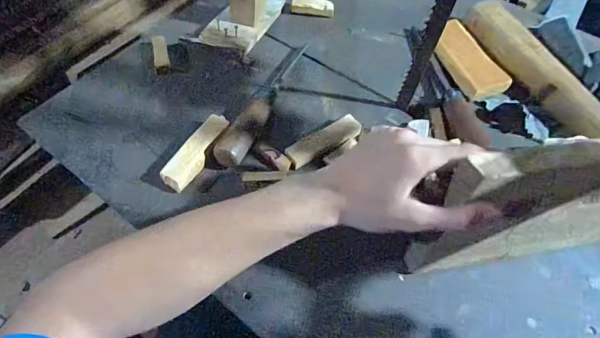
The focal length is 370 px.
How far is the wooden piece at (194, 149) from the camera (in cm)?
42.1
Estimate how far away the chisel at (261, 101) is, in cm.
46.0
